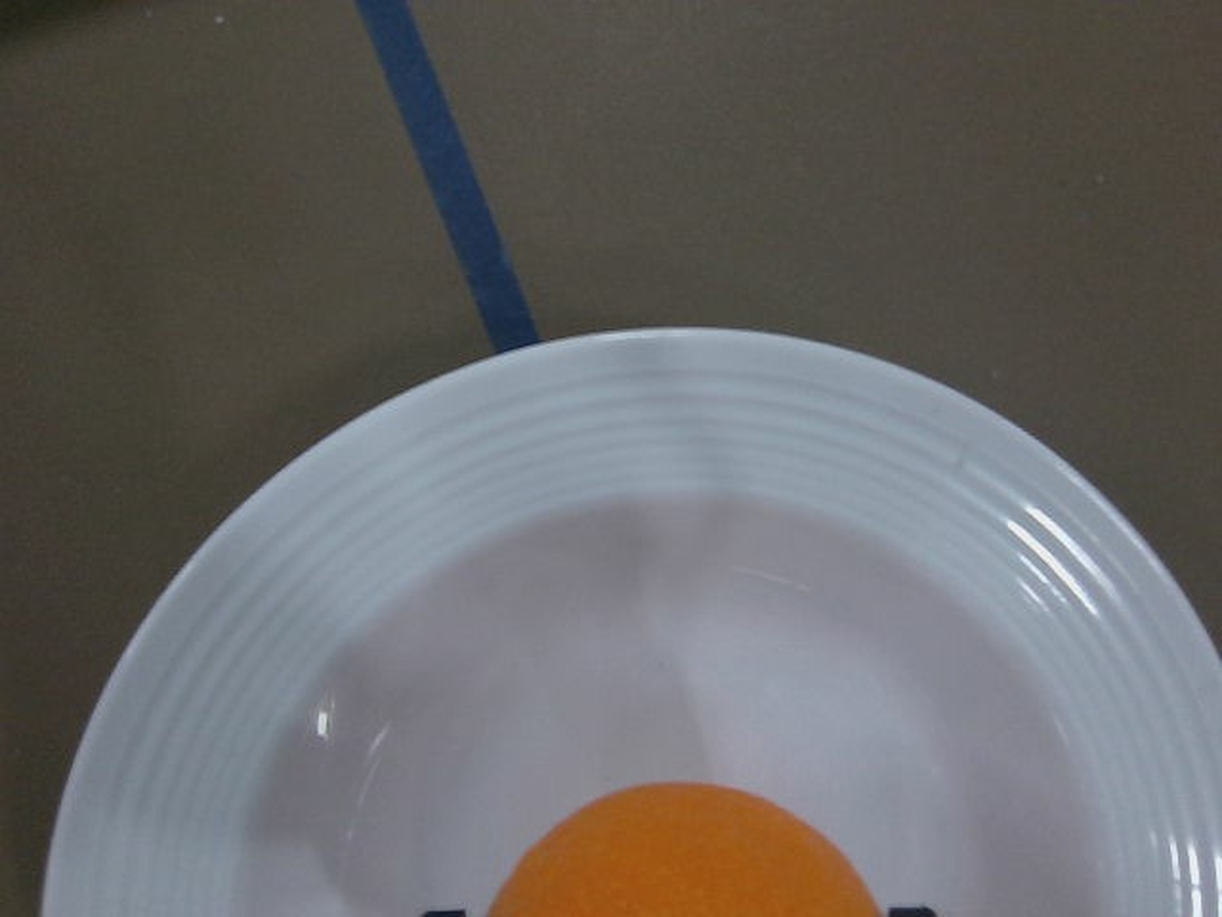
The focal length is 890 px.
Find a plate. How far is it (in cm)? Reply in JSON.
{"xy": [766, 564], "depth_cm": 17.3}
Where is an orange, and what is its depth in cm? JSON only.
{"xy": [659, 849], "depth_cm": 14.1}
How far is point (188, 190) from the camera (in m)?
0.184
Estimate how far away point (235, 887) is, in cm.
15.8
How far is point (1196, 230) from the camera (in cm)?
19.7
